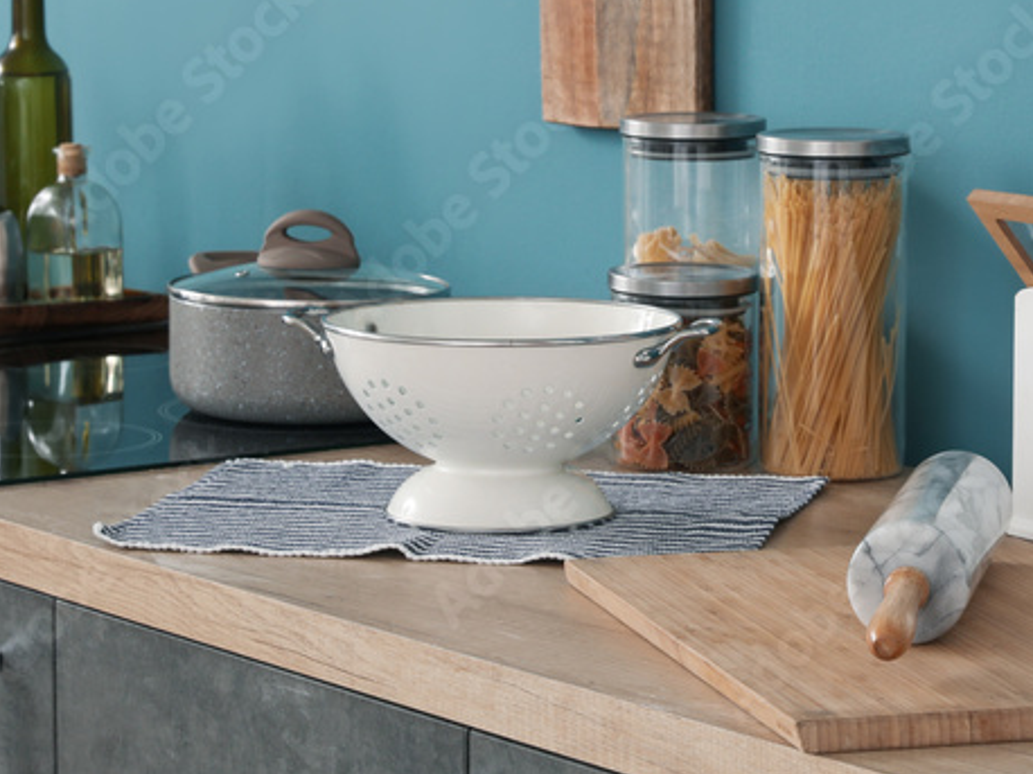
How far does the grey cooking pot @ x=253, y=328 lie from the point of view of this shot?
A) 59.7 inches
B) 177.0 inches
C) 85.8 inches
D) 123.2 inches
D) 123.2 inches
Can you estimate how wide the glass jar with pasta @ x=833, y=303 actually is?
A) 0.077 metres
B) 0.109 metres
B) 0.109 metres
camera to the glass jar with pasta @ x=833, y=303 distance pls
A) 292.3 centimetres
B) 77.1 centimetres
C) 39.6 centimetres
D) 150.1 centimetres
A) 292.3 centimetres
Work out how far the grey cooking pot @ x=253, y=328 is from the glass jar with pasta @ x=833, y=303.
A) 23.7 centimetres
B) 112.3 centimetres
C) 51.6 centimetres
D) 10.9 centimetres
C) 51.6 centimetres
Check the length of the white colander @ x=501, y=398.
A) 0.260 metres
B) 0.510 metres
A) 0.260 metres
